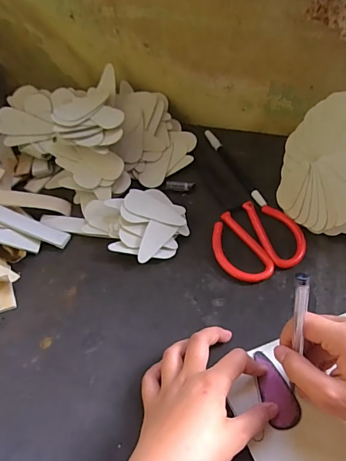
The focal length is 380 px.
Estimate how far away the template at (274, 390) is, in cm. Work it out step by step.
Edge pixels: (259, 351), (288, 429)
Physical size across the line of sight ≈ 7.6 cm
Size in pixels = √((288 − 259)² + (429 − 351)²) = 83 px
Depth = focal length × physical size ÷ size in pixels = 380 × 7.6 ÷ 83 = 34.8 cm
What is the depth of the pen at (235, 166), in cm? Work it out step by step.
Edge pixels: (205, 130), (264, 206)
Physical size across the line of sight ≈ 12.3 cm
Size in pixels = √((264 − 205)² + (206 − 130)²) = 96 px
Depth = focal length × physical size ÷ size in pixels = 380 × 12.3 ÷ 96 = 48.7 cm
